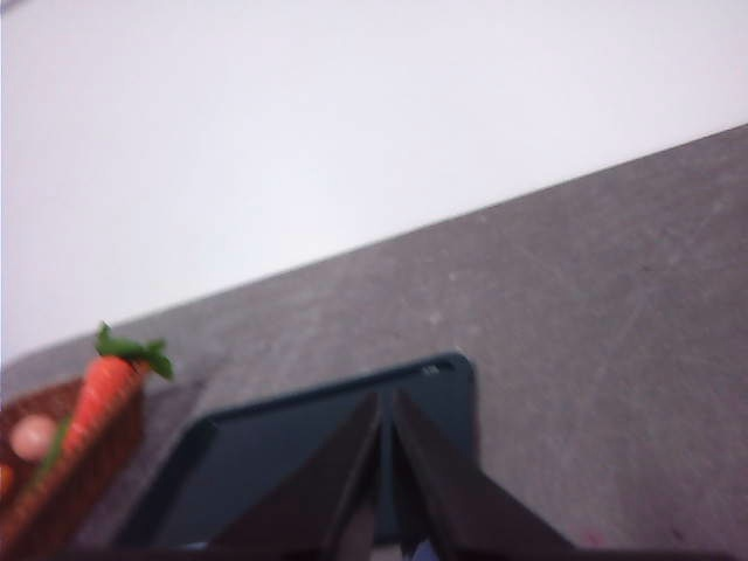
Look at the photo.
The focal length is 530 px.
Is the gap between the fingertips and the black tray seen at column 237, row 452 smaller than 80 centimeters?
Yes
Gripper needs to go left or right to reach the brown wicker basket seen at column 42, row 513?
Left
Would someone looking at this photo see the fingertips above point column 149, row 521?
Yes
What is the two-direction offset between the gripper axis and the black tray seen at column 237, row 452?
Left: 0.117 meters and down: 0.213 meters
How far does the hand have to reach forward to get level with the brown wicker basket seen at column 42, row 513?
0.185 meters
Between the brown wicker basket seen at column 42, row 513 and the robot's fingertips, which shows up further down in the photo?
The brown wicker basket seen at column 42, row 513
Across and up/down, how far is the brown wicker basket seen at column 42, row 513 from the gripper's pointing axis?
Left: 0.243 meters and down: 0.219 meters
